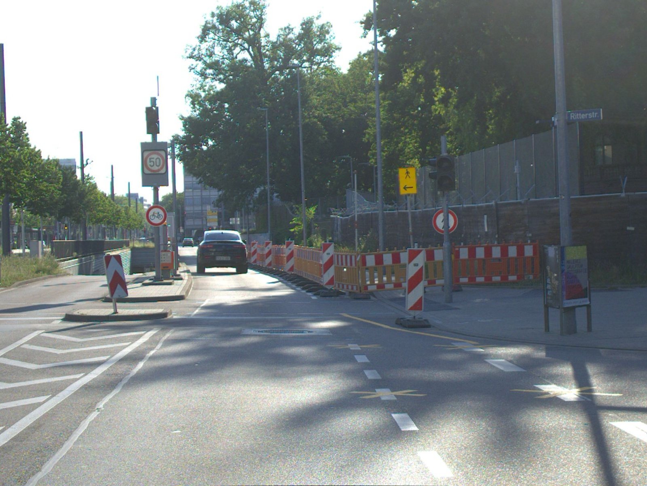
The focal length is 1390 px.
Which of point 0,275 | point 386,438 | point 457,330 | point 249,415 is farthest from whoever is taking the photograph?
point 0,275

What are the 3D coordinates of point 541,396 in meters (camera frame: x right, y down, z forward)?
(2.01, 1.40, 12.80)

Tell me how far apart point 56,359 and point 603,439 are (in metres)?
8.90

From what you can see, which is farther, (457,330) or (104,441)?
(457,330)

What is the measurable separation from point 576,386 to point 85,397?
189 inches

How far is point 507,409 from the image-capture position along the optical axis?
38.7 ft

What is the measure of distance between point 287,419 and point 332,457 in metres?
1.93

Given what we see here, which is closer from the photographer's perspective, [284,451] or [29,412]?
[284,451]

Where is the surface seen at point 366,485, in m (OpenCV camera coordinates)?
(0.26, 1.45, 8.33)

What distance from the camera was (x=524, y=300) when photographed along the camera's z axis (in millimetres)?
28831

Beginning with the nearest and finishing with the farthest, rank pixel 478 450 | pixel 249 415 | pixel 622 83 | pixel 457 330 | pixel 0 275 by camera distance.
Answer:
pixel 478 450
pixel 249 415
pixel 457 330
pixel 0 275
pixel 622 83

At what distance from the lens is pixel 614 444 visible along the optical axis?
32.1ft

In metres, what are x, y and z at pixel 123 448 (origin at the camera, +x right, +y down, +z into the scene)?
(-1.42, 1.44, 9.85)

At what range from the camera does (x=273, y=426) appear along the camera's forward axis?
1103 centimetres

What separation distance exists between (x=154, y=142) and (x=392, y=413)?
27.2 m

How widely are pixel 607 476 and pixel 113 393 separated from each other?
611 cm

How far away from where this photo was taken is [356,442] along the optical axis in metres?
10.1

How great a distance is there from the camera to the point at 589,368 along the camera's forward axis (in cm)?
1564

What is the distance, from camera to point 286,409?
12.0m

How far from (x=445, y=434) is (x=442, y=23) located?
43.5 metres

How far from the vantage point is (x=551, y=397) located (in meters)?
12.7

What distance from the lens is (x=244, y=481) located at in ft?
27.8

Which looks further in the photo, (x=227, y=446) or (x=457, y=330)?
(x=457, y=330)
